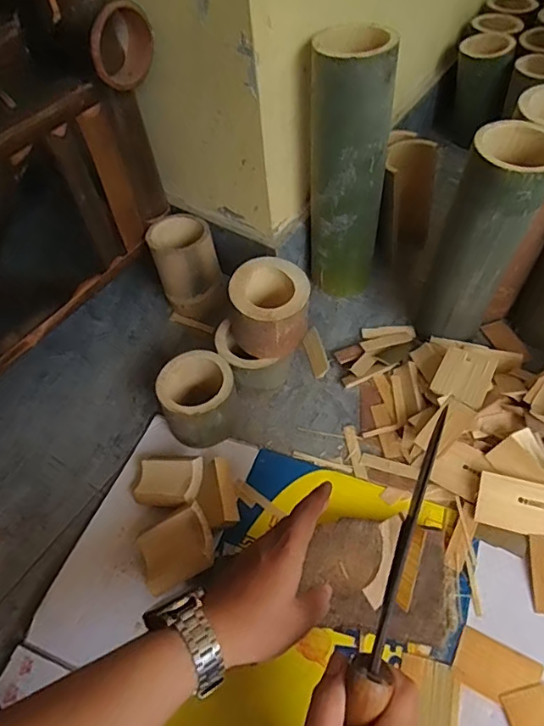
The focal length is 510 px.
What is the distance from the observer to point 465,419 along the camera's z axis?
58.3 centimetres

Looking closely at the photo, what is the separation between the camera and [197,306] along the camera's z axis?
744 millimetres

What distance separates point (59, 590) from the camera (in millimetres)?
532

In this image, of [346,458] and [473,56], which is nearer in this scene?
[346,458]

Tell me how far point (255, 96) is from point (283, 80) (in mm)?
48

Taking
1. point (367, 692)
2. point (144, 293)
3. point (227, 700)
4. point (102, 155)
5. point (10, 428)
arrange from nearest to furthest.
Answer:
point (367, 692)
point (227, 700)
point (102, 155)
point (10, 428)
point (144, 293)

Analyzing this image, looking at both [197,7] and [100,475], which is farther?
[100,475]

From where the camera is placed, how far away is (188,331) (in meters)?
0.747

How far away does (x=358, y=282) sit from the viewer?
30.29 inches

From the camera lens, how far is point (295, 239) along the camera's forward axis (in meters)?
0.730

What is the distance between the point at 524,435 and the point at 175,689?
42.1 centimetres

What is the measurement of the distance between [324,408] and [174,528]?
0.776ft

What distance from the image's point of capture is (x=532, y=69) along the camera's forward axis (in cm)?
82.9

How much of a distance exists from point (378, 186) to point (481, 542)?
43.1 centimetres

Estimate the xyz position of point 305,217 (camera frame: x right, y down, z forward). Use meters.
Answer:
(0.047, -0.204, 0.722)

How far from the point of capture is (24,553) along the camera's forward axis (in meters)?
0.568

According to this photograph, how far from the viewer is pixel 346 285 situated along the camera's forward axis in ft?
2.496

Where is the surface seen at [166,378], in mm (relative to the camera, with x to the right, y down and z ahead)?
(-126, 19, 612)

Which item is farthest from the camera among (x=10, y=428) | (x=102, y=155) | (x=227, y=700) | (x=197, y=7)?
(x=10, y=428)

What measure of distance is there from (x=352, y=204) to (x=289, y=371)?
226 mm

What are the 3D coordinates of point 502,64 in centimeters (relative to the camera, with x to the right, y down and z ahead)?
(38.5, -49.6, 85.6)

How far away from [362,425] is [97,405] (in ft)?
1.142

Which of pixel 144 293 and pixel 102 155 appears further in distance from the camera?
pixel 144 293
